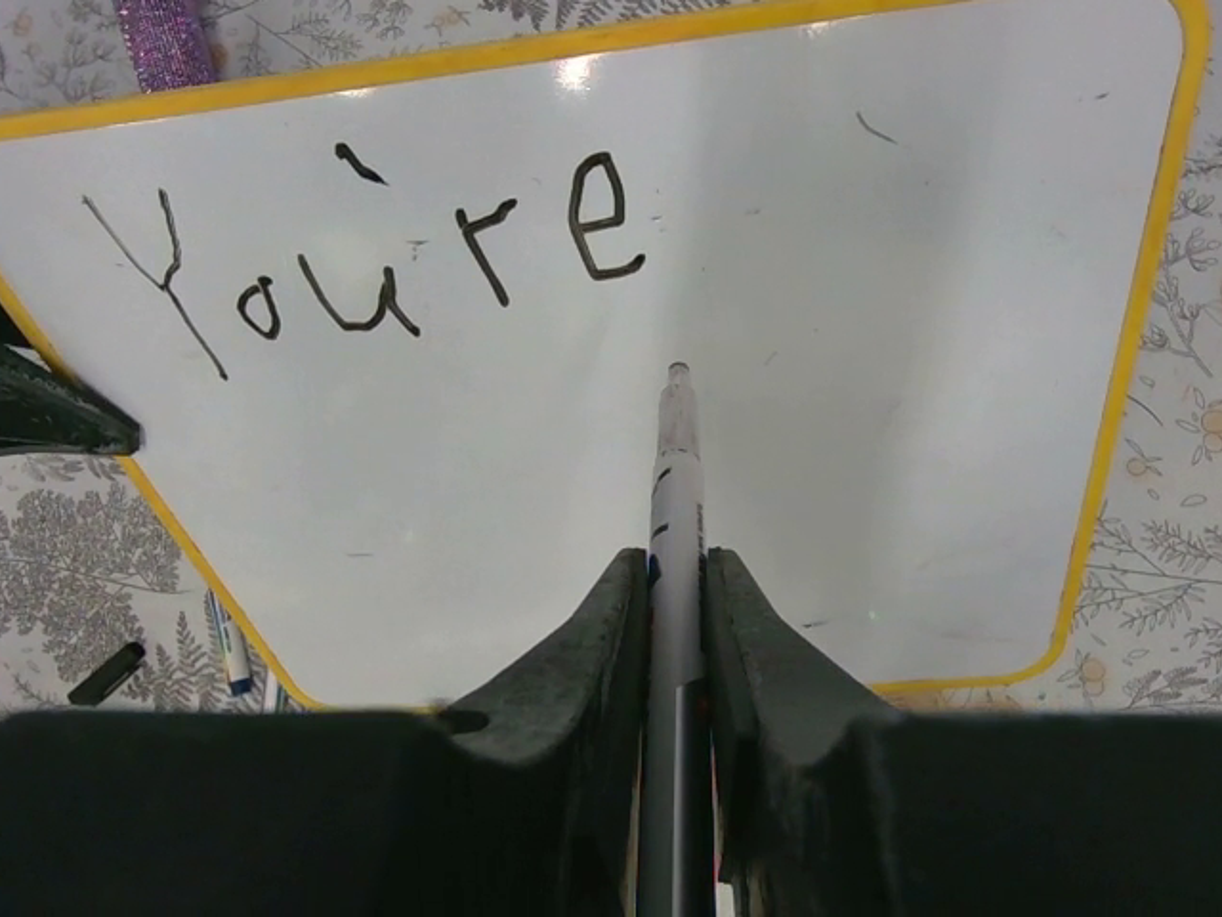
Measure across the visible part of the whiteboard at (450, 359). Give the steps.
Physical size ≈ 33.7 cm
Edges: (75, 375), (1136, 331)
Apparent size = √((1136 − 75)² + (375 − 331)²) = 1062 px
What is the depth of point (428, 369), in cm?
26.4
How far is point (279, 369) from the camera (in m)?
0.265
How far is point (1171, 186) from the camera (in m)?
0.220
